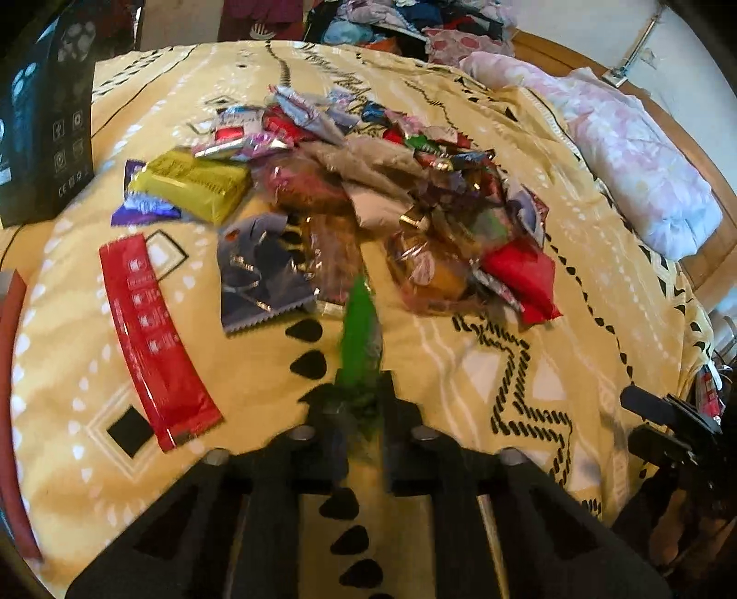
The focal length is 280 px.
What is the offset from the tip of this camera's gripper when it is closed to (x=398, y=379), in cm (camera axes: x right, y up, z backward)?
(1.7, -0.2, -1.1)

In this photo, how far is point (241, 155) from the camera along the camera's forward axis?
168 mm

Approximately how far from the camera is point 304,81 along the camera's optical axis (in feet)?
1.26

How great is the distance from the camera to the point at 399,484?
6.3 centimetres

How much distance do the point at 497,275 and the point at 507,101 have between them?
62.9 cm

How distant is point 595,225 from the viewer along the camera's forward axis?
14.77 inches

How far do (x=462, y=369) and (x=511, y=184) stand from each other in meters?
0.19

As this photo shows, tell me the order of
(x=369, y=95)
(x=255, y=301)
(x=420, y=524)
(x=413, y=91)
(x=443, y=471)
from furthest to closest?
(x=413, y=91) > (x=369, y=95) > (x=255, y=301) > (x=420, y=524) > (x=443, y=471)

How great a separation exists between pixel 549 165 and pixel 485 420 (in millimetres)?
573

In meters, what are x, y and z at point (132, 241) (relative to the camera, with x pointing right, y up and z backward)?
(-0.146, 0.041, -0.128)

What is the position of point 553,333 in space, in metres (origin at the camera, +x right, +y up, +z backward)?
(0.161, -0.022, -0.207)

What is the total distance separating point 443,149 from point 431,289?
0.671 ft

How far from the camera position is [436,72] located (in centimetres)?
64.2

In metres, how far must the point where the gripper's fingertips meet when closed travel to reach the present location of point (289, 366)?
0.04

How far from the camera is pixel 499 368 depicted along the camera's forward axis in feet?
0.55

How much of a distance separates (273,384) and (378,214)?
0.436 ft

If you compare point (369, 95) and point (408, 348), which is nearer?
point (408, 348)

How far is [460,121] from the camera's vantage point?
18.57 inches

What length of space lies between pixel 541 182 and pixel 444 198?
0.43 m

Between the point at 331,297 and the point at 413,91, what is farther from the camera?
the point at 413,91

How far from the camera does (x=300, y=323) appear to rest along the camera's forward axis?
0.471ft

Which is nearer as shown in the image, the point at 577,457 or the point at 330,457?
the point at 330,457

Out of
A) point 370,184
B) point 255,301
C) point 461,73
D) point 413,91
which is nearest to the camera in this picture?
point 255,301

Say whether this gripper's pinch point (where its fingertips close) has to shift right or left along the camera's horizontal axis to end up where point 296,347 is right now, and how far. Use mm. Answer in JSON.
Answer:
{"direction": "left", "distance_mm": 34}

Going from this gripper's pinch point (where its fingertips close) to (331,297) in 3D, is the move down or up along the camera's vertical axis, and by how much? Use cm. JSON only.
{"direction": "up", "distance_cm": 4.0}

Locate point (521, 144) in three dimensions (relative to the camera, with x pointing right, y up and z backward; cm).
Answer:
(34.4, 36.4, -48.8)

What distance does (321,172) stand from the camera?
0.19 m
